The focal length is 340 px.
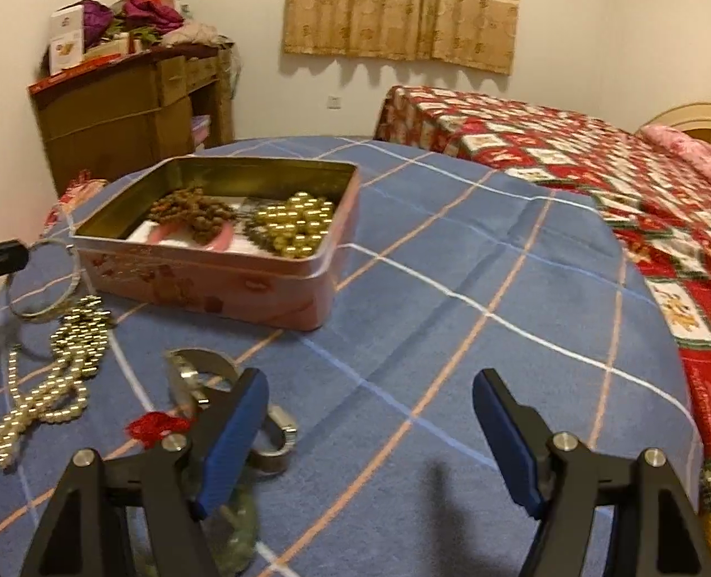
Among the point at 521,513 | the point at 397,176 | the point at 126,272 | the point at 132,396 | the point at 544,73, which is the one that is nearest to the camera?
the point at 521,513

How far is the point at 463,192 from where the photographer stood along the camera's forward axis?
349 millimetres

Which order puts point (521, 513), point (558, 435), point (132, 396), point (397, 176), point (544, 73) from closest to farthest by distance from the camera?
point (558, 435) → point (521, 513) → point (132, 396) → point (397, 176) → point (544, 73)

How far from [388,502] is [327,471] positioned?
0.097ft

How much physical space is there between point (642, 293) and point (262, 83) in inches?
91.21

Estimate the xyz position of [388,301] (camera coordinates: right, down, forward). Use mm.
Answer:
(21, 9, 219)

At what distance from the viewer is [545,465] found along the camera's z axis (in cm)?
6.3

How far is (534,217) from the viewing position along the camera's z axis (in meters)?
0.294

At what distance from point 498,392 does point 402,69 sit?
236.6 cm

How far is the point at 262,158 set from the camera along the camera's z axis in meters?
0.288

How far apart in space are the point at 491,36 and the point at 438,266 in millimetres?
2352

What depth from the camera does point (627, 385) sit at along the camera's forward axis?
15.3 centimetres

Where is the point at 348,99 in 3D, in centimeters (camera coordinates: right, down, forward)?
(-5.5, -126.7, 204.2)

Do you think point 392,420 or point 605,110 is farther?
point 605,110

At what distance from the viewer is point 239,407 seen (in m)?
0.087

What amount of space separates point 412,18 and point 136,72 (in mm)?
1661

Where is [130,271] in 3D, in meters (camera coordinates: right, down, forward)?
(-0.149, -0.011, 0.191)

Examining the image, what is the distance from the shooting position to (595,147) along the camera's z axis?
0.762m

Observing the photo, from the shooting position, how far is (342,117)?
2.122 metres

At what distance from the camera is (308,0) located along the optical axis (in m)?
1.498

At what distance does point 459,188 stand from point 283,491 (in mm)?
338

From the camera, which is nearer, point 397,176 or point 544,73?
point 397,176

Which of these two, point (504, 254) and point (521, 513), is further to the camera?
point (504, 254)
